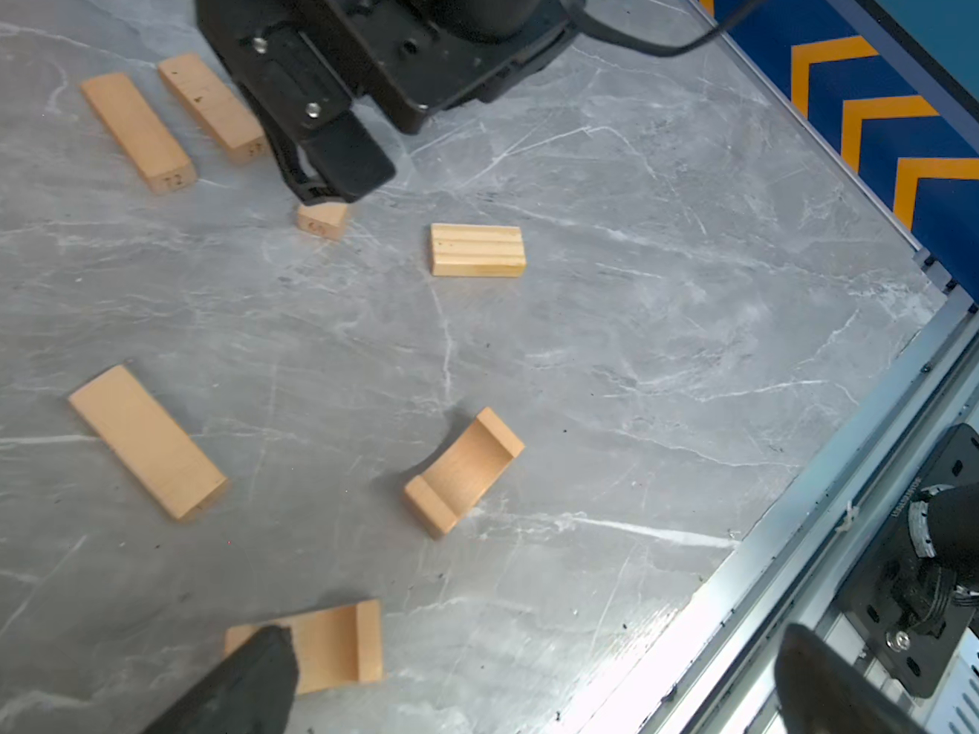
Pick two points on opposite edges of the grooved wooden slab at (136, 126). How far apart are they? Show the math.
True size ≈ 7.9 cm
Edge pixels: (100, 76), (180, 188)
Size in the image = √((180 - 100)² + (188 - 76)²) = 138 px
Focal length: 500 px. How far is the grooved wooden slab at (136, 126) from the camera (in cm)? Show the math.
Distance from the camera = focal length × true size / size in the image = 500 × 7.9 / 138 = 28.6 cm
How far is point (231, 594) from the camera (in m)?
0.229
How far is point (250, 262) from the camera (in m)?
0.291
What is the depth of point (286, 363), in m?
0.275
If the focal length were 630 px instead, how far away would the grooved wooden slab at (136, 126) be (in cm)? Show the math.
Distance from the camera = focal length × true size / size in the image = 630 × 7.9 / 138 = 36.1 cm
